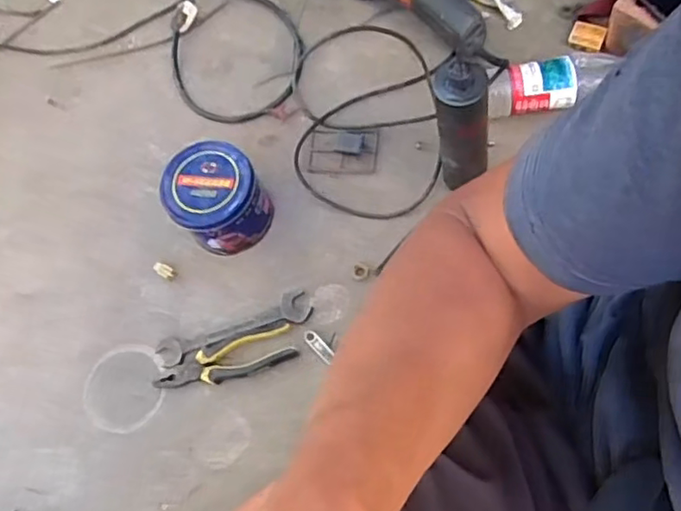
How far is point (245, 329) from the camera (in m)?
0.817
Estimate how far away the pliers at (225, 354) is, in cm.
80.9
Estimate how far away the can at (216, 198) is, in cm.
81.4
